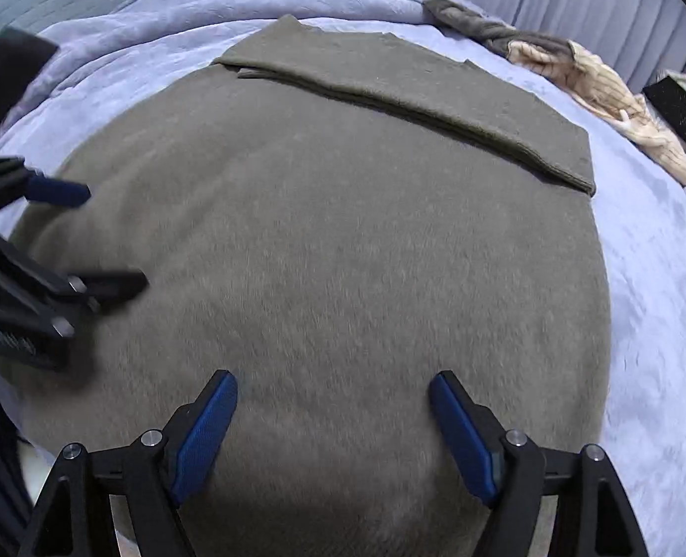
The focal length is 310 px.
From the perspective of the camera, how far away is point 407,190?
17.6 cm

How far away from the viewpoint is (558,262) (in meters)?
0.159

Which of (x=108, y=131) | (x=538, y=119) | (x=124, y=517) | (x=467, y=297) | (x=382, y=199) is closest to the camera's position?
(x=124, y=517)

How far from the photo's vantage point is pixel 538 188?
200 mm

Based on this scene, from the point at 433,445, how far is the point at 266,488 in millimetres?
66

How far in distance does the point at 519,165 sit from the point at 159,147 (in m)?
0.280

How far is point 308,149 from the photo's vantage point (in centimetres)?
18.9

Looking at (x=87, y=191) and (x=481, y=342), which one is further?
(x=87, y=191)

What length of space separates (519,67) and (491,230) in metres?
0.512

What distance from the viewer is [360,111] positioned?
22.7 centimetres

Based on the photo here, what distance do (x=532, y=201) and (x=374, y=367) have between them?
0.570 ft

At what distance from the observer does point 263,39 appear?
12.39 inches

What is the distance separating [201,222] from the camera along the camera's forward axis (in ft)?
0.488

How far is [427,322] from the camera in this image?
130 mm

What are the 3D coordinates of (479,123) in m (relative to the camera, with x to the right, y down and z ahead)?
(0.116, -0.133, 0.218)

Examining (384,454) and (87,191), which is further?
(87,191)

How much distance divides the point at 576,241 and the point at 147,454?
260 millimetres

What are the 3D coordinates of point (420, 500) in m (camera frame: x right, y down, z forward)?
(0.031, 0.084, 0.092)

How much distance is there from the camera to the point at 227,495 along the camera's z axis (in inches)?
3.41

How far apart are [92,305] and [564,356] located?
0.225 m

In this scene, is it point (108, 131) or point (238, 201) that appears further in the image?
point (108, 131)

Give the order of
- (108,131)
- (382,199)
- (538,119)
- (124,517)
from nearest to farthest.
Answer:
(124,517)
(382,199)
(108,131)
(538,119)

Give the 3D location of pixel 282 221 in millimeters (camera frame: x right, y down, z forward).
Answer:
(-31, -29, 153)
